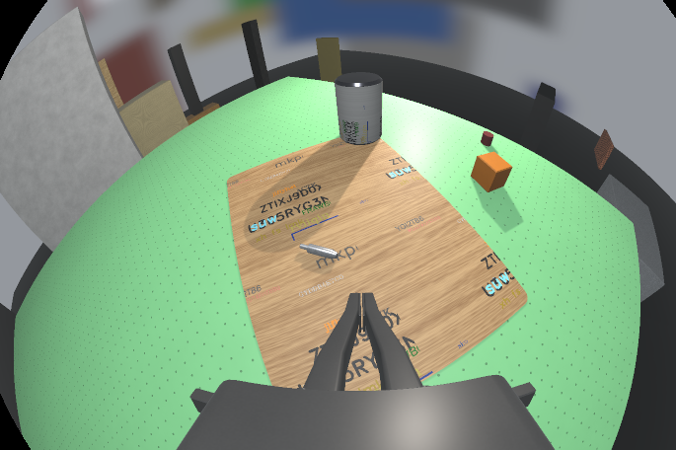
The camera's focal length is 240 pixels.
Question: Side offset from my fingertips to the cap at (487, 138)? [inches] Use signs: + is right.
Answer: 9.1

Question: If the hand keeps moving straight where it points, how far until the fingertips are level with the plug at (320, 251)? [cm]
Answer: 9.1

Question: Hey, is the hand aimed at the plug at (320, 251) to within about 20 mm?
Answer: no

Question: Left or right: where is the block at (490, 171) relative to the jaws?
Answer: right

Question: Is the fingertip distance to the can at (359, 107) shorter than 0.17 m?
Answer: no

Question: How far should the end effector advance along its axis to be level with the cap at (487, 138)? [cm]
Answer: 24.6

